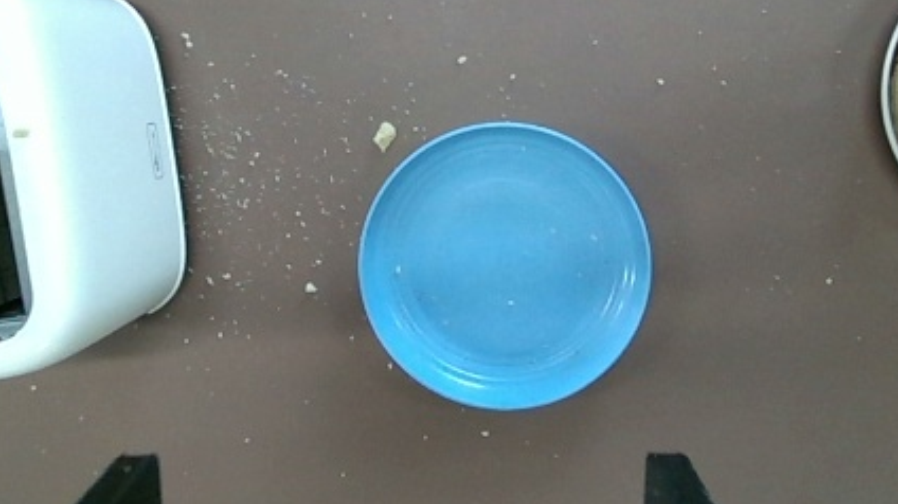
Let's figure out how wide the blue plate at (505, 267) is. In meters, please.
0.198
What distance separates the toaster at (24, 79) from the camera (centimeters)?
42.2
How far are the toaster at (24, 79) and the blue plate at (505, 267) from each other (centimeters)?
32.0
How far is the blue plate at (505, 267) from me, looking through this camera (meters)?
0.573
